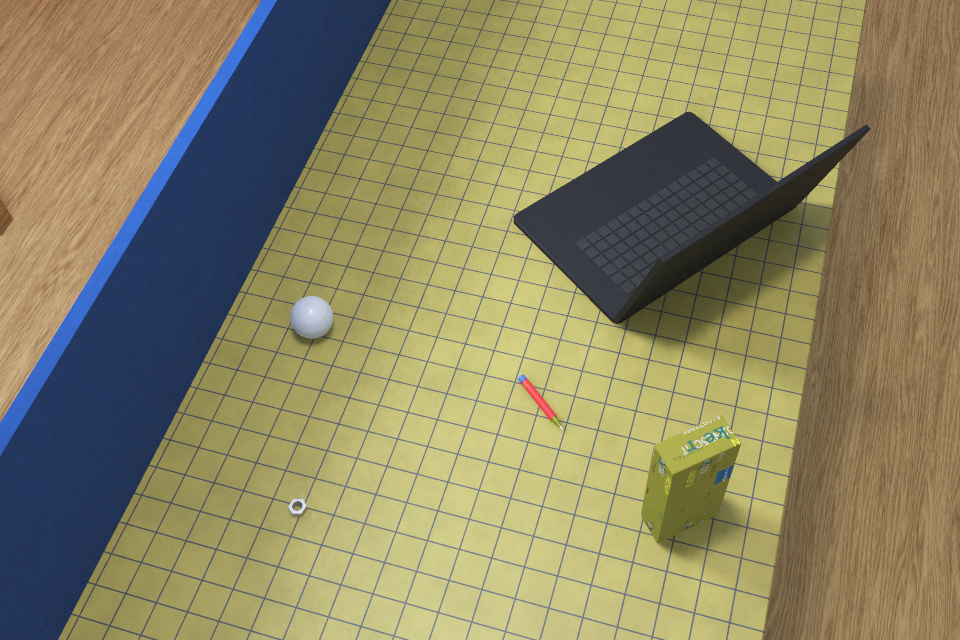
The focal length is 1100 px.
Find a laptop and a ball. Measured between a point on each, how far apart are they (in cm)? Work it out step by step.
Laptop: at (662, 212), depth ~ 157.5 cm
Ball: at (311, 317), depth ~ 144.9 cm
Gap in the image plane ~ 50.4 cm
Depth gap = 157.5 - 144.9 = 12.6 cm
Total distance = sqrt(gap in the image plane**2 + depth gap**2) = sqrt(50.4**2 + 12.6**2) = 52.0 cm
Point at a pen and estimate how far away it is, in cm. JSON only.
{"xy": [539, 400], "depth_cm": 141.1}
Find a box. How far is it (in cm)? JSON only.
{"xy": [689, 478], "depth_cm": 118.6}
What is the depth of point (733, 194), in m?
1.588
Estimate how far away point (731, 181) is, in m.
1.602
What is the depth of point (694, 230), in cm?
155.4
